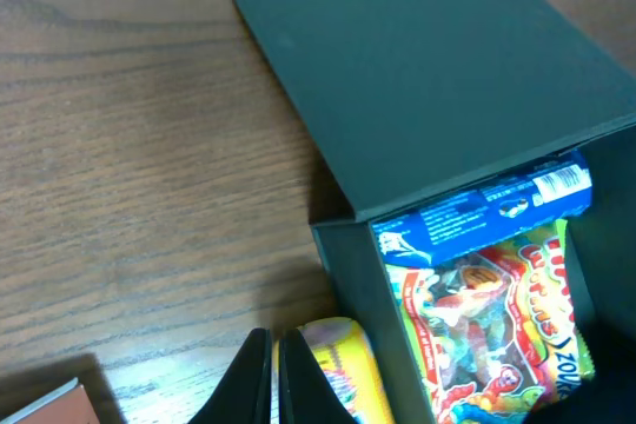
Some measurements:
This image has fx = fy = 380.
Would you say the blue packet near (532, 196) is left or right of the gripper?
Right.
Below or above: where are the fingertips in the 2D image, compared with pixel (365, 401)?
Above.
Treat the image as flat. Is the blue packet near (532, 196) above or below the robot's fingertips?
Above.
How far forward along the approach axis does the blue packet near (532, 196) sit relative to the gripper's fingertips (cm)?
13.6 cm.
